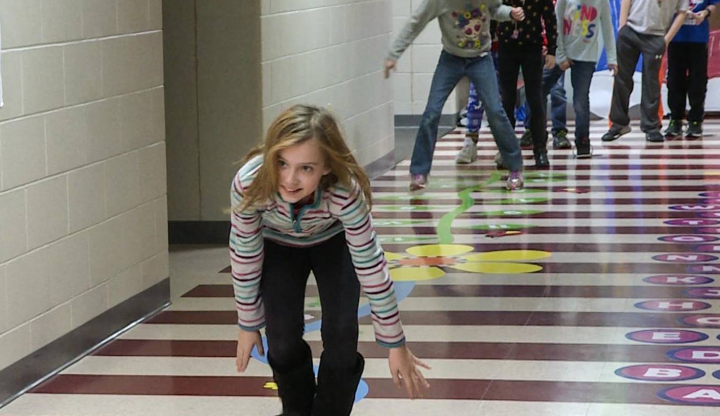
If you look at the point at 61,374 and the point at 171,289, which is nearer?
the point at 61,374

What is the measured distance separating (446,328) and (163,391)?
4.16 feet

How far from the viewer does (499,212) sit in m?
7.56

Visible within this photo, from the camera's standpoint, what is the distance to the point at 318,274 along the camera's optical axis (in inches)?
126

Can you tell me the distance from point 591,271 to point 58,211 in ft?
8.63

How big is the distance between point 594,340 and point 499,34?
4658mm

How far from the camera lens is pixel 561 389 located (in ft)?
13.4

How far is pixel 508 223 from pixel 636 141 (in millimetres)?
3965

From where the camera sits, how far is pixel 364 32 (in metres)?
9.09

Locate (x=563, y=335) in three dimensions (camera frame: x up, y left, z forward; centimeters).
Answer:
(-49, -78, 476)

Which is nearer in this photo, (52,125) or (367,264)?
(367,264)

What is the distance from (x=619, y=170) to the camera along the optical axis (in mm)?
9126

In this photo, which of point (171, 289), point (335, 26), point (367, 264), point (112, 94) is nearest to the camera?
point (367, 264)

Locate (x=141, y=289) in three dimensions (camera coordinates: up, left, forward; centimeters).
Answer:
(-34, 91, 518)

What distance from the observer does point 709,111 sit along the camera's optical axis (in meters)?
12.5

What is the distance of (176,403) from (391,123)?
19.9 ft

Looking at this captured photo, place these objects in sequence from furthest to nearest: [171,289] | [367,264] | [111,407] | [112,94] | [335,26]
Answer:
[335,26] → [171,289] → [112,94] → [111,407] → [367,264]

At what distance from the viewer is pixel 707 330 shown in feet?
15.7

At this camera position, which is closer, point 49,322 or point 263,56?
point 49,322

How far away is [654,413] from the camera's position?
3.81 meters

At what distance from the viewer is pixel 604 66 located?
12.7 metres

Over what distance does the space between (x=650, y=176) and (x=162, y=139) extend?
14.8 ft

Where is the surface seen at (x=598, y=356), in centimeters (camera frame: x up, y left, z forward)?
(-54, -86, 447)
